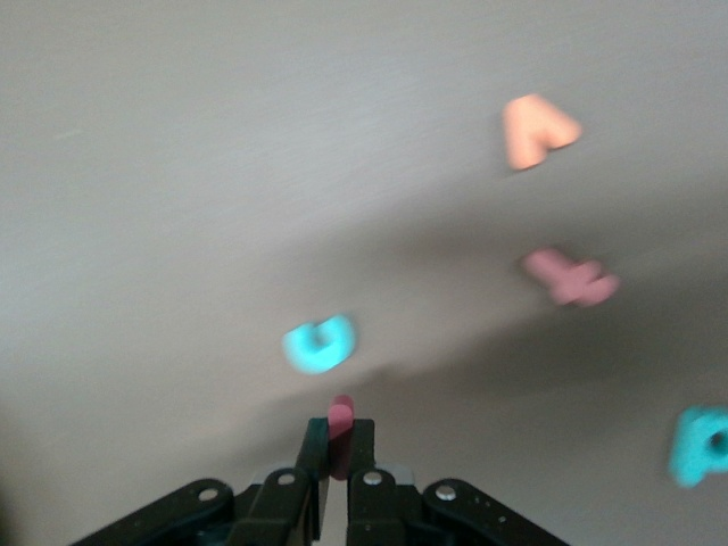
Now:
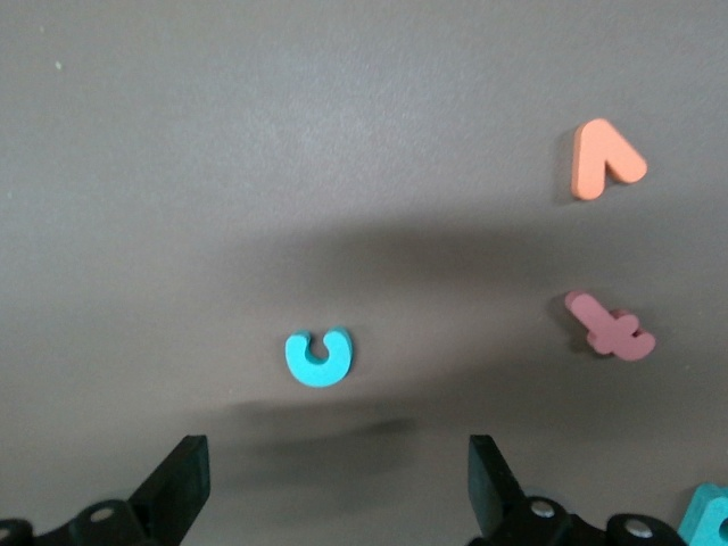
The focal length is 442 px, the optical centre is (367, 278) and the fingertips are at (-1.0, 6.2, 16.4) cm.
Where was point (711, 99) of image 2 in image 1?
[623, 61]
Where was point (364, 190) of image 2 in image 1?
[337, 192]
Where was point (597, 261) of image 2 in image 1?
[549, 221]
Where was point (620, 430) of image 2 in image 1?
[600, 370]
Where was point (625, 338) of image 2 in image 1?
[585, 286]
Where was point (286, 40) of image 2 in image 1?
[252, 76]
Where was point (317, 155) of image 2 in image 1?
[292, 169]
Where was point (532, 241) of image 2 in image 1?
[487, 213]
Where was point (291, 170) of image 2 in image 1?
[272, 186]
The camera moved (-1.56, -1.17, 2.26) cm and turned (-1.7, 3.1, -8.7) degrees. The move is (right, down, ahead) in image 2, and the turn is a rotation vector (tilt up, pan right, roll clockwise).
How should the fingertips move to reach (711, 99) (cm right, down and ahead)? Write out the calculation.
Match in image 1: (623, 61)
Lens distortion: small
Without the rotation = (623, 61) rotated by (1.7, -3.1, 8.7) degrees = (625, 91)
Parallax in x = 625 - 711 = -86 px
Pixels from centre = 625 - 367 = 258 px
Depth = (focal length × move right - pixels from centre × move ahead) / parallax = (442 × (-1.56) - 258 × 2.26) / (-86) = (-689.52 - 583.08) / (-86) = -1272.6 / (-86) = 14.8 cm
Right of the camera = (x - centre x) × depth / focal length = (711 - 367) × 14.8 / 442 = 11.5 cm
Down from the camera = (y - centre y) × depth / focal length = (99 - 278) × 14.8 / 442 = -6.0 cm
Offset = (right, down, depth) - fingertips = (11.5, -6.0, 14.8) - (-1.0, 6.2, 16.4) = (12.5, -12.2, -1.6) cm
Would closing now pinch that exact spot? no
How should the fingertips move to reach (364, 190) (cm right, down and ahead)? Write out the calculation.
Match in image 1: (337, 192)
Lens distortion: small
Without the rotation = (337, 192) rotated by (1.7, -3.1, 8.7) degrees = (327, 173)
Parallax in x = 327 - 364 = -37 px
Pixels from centre = 327 - 367 = -40 px
Depth = (focal length × move right - pixels from centre × move ahead) / parallax = (442 × (-1.56) - (-40) × 2.26) / (-37) = (-689.52 - (-90.4)) / (-37) = -599.12 / (-37) = 16.2 cm
Right of the camera = (x - centre x) × depth / focal length = (364 - 367) × 16.2 / 442 = -0.1 cm
Down from the camera = (y - centre y) × depth / focal length = (190 - 278) × 16.2 / 442 = -3.2 cm
Offset = (right, down, depth) - fingertips = (-0.1, -3.2, 16.2) - (-1.0, 6.2, 16.4) = (0.9, -9.4, -0.2) cm
Would closing now pinch that exact spot? no
